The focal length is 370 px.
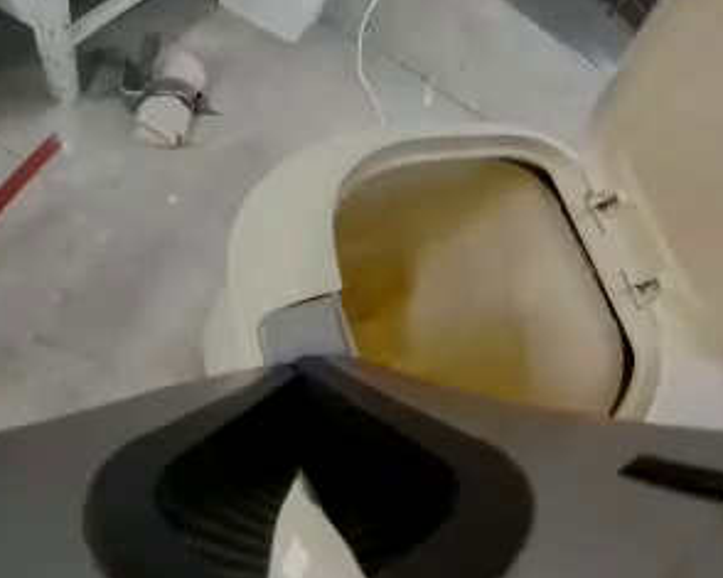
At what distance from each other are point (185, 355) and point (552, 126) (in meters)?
0.991

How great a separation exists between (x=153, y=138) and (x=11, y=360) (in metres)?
0.355

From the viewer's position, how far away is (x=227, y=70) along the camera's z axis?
0.562 m

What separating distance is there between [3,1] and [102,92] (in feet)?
0.672

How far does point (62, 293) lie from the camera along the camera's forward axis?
0.359 meters

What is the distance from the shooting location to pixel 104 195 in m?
0.408

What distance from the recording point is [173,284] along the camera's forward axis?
1.425 feet

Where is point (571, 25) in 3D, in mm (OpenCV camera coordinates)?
(644, -691, 845)

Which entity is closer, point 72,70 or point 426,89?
point 72,70

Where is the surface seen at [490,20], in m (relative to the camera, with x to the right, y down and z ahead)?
(0.315, -0.563, 0.677)

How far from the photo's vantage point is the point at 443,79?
2.741 feet

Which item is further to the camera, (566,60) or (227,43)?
(566,60)

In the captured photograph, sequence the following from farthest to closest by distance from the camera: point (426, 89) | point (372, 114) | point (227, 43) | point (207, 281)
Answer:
point (426, 89), point (372, 114), point (227, 43), point (207, 281)

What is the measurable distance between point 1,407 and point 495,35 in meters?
1.074

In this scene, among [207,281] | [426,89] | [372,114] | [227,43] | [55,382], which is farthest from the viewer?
[426,89]

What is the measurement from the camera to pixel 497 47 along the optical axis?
0.731 meters

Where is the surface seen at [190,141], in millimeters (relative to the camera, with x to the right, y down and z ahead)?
(-259, -219, 492)

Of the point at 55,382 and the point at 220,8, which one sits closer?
the point at 55,382

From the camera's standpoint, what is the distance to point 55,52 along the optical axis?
310 millimetres

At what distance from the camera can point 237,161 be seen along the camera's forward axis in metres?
0.527

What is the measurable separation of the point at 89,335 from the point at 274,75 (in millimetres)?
558

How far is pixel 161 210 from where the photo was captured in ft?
1.465

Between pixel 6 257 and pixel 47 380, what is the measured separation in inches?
6.32
